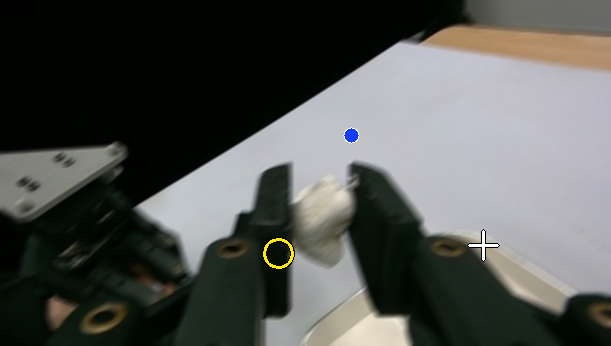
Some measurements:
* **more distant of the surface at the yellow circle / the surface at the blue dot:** the surface at the blue dot
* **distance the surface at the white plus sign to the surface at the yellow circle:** 7.9in
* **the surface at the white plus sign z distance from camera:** 9.2in
